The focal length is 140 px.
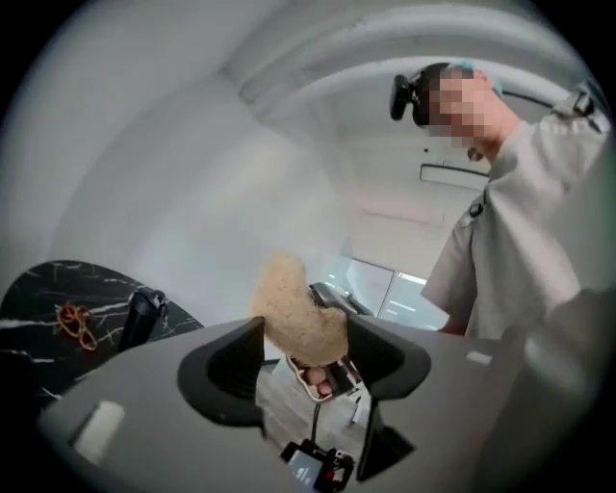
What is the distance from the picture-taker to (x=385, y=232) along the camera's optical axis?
2018 millimetres

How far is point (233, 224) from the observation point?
896mm

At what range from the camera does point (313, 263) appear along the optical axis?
1589mm

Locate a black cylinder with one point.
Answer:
(145, 313)

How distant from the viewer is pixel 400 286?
2.115 meters

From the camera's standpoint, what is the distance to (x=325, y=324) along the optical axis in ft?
0.282

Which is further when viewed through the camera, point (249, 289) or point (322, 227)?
point (322, 227)

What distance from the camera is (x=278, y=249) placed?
3.993 ft

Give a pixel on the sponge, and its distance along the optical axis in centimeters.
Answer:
(294, 309), 8.8 centimeters

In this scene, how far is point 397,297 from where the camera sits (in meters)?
2.176

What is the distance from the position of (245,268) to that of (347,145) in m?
1.618

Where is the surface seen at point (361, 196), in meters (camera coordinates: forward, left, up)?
(1.863, -0.737, 0.676)

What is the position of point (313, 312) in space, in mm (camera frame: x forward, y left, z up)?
(88, -4, -42)

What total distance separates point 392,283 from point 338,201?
1.648m

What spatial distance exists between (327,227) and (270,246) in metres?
0.739

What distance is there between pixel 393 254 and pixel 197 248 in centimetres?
232.4

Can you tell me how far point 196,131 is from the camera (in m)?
0.578

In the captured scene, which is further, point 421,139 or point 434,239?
point 434,239
